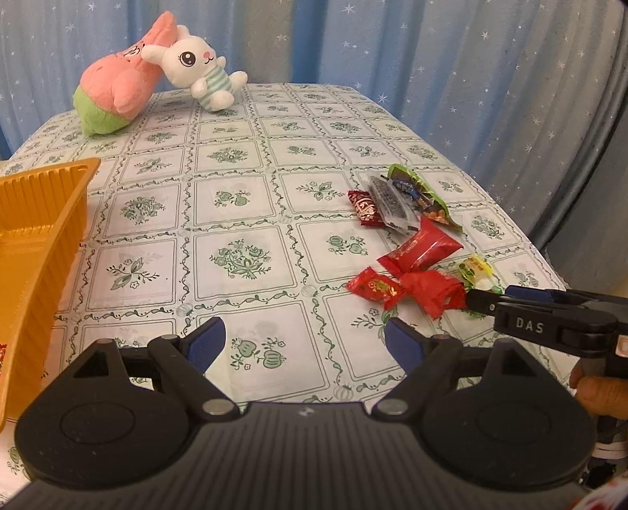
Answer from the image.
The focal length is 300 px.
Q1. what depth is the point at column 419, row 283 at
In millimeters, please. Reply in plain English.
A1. The estimated depth of the point at column 419, row 283 from the camera is 241 mm.

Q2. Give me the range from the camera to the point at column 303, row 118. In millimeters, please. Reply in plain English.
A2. From where the picture was taken, the point at column 303, row 118 is about 481 mm away.

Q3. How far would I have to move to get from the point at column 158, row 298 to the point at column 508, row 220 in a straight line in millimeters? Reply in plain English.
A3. A string stretched from the point at column 158, row 298 to the point at column 508, row 220 would measure 440 mm.

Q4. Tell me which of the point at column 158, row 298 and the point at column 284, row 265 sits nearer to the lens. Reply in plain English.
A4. The point at column 158, row 298 and the point at column 284, row 265 differ in depth, and the closer of them is the point at column 158, row 298.

